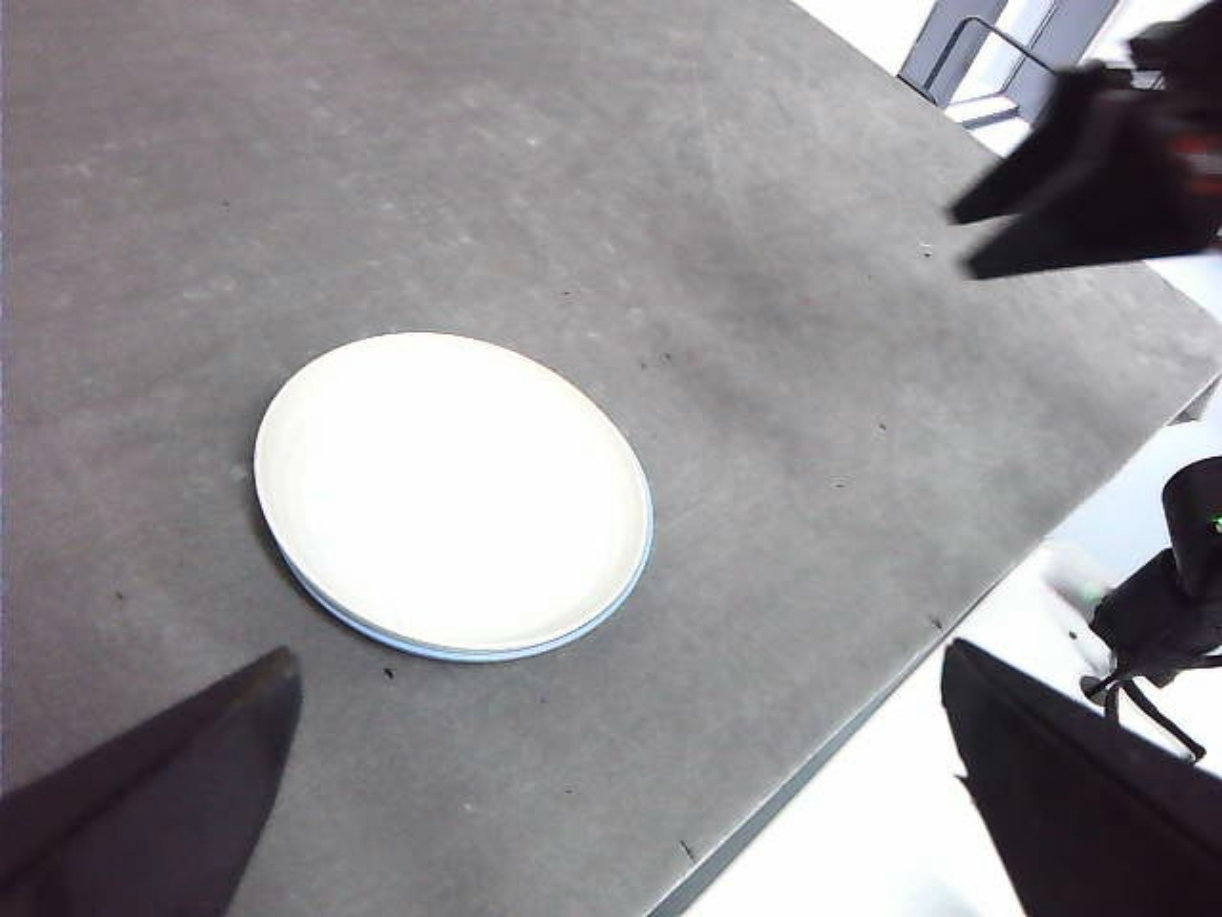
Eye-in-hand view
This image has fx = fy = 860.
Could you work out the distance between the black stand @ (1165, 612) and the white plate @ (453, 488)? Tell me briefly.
Somewhere around 42.0 cm.
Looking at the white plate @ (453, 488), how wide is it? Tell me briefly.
Somewhere near 21.3 cm.
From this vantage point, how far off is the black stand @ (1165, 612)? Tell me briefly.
51.2 cm or so.
